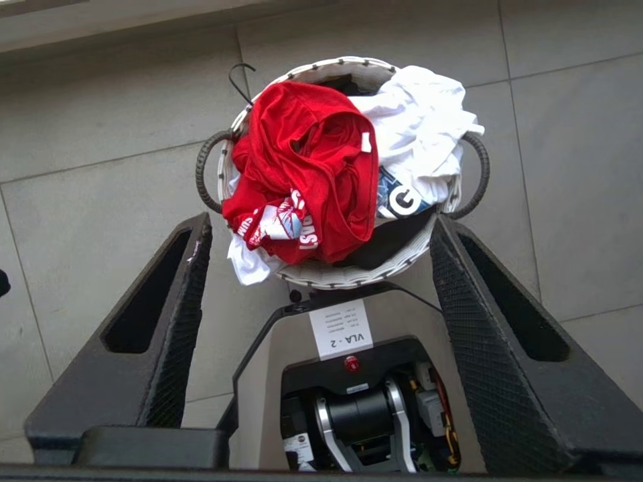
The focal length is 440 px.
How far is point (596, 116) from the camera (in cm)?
104.0
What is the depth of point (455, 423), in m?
0.782
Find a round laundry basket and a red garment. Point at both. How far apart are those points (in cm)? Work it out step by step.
Round laundry basket: pixel (313, 273), depth ≈ 72.2 cm
Red garment: pixel (299, 154), depth ≈ 61.3 cm
Gap in the image plane ≈ 17.6 cm
Depth gap = 72.2 - 61.3 = 10.9 cm
Distance = sqrt(gap in the image plane^2 + depth gap^2) = sqrt(17.6^2 + 10.9^2) = 20.7 cm
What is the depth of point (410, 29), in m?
1.013
